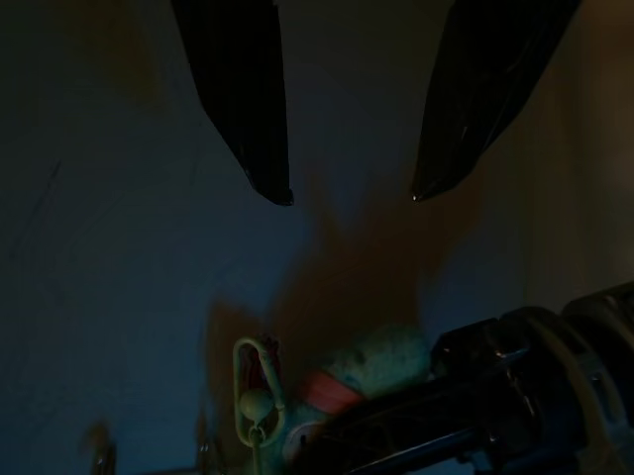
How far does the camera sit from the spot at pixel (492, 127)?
7.9cm.

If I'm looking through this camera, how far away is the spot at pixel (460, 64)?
7.4cm.

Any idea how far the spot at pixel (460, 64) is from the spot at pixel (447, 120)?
1.1cm.

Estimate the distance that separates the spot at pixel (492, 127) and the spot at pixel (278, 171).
4.7cm.

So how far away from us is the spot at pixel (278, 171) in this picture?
9.3cm.

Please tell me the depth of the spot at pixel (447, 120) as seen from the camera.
8.2cm.

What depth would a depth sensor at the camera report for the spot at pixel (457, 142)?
8.2cm.

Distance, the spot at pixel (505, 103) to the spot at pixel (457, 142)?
1.2cm.

